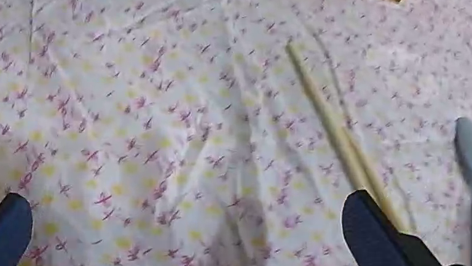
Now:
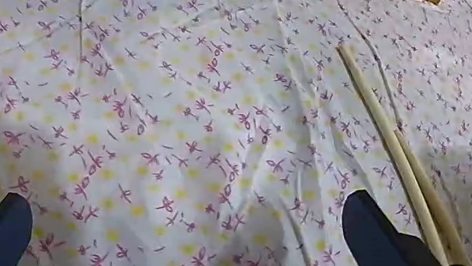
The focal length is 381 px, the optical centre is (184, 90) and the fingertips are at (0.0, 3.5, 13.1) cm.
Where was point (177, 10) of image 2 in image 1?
[125, 12]
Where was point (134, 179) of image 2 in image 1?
[74, 175]
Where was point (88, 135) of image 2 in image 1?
[32, 133]
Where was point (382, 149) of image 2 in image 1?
[328, 147]
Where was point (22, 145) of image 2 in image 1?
out of view
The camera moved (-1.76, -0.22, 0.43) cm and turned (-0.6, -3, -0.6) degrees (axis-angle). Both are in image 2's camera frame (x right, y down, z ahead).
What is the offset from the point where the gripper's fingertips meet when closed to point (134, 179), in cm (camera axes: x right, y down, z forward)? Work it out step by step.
In image 1: (74, 175)
Lens distortion: too large to triangulate
Depth by eye ≈ 14.1 cm
Right of the camera = (x - centre x) * depth / focal length = (134 - 184) * 14.1 / 381 = -1.9 cm
Down from the camera = (y - centre y) * depth / focal length = (179 - 90) * 14.1 / 381 = 3.3 cm
From the fingertips = (right, down, depth) - fingertips = (-1.9, 3.3, 14.1) - (0.0, 3.5, 13.1) = (-1.9, -0.2, 1.0) cm
Would the fingertips close on that exact spot? maybe
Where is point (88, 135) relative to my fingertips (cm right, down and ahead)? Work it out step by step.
In image 1: (32, 133)
Lens distortion: too large to triangulate
Depth by eye ≈ 14.9 cm
Right of the camera = (x - centre x) * depth / focal length = (88 - 184) * 14.9 / 381 = -3.8 cm
Down from the camera = (y - centre y) * depth / focal length = (135 - 90) * 14.9 / 381 = 1.8 cm
From the fingertips = (right, down, depth) - fingertips = (-3.8, 1.8, 14.9) - (0.0, 3.5, 13.1) = (-3.8, -1.7, 1.8) cm
Would the fingertips close on that exact spot? no
